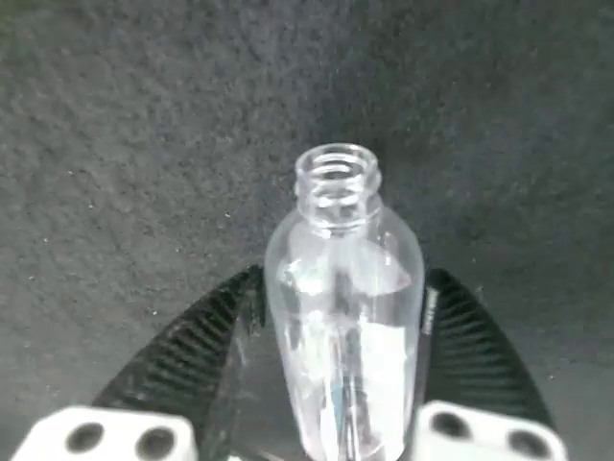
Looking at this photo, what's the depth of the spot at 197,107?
roughly 114 mm
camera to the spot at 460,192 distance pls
roughly 118 mm
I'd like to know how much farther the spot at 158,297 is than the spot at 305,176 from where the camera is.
roughly 52 mm
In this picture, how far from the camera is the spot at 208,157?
roughly 123 mm
